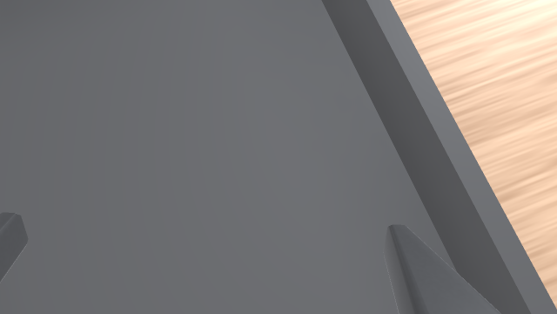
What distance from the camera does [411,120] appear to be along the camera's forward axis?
14.4cm

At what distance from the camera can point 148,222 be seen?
0.159 metres

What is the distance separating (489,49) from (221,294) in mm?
134

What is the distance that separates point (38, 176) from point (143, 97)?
0.148ft

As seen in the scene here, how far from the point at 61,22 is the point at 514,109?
0.569ft

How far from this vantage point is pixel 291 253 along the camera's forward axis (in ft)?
0.514

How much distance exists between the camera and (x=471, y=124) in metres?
0.172

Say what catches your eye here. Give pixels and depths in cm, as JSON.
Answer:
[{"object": "tray", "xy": [234, 160], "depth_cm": 16.5}]

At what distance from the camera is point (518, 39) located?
181 millimetres

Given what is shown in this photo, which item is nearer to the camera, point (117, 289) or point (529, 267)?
point (529, 267)

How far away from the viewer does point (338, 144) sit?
0.546ft

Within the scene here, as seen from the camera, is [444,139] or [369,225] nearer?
[444,139]

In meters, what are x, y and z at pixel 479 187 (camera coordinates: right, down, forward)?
(0.054, 0.008, 0.127)

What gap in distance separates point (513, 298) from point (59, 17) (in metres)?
0.180

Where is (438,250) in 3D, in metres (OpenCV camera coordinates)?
(0.054, 0.032, 0.157)

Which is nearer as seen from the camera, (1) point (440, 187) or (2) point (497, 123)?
(1) point (440, 187)

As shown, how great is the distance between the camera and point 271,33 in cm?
17.7

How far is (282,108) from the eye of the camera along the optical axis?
170 mm
